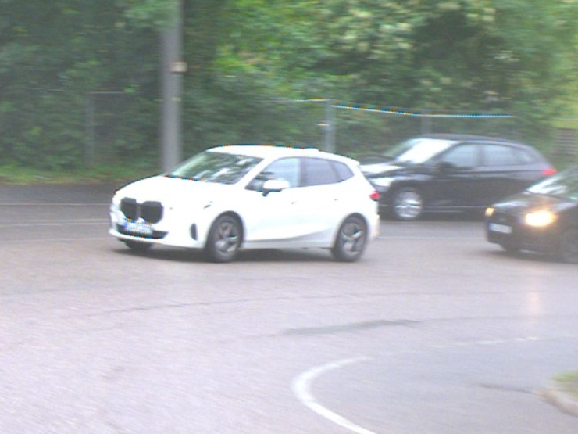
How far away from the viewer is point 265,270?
33.8 meters

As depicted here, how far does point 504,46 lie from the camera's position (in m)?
55.9

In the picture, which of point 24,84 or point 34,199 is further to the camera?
point 24,84

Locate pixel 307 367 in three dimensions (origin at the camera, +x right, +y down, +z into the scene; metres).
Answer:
(0.15, 1.21, 21.64)

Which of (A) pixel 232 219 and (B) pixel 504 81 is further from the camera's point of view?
(B) pixel 504 81

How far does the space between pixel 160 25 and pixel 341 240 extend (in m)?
11.0

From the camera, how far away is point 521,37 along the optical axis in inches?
2113

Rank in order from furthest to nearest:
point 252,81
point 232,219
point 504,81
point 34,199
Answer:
1. point 504,81
2. point 252,81
3. point 34,199
4. point 232,219

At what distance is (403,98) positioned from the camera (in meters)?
54.1

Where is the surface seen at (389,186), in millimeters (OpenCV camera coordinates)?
(1469, -442, 39147)

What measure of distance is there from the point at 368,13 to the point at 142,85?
23.6 ft

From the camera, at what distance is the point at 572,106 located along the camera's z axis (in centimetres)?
5351

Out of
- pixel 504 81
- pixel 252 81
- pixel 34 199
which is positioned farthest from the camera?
pixel 504 81

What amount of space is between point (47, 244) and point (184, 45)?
46.2 feet

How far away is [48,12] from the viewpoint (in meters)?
51.6

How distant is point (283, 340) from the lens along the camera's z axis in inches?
982

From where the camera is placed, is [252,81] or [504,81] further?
[504,81]

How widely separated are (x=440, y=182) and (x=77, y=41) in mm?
7469

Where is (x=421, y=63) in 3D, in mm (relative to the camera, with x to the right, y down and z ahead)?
(2670, -3079, 54193)

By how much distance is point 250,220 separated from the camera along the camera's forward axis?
37.1 meters

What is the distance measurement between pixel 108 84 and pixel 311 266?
14.9 metres

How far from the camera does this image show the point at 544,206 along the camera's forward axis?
4256cm

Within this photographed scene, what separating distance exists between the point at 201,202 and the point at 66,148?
13.4 m
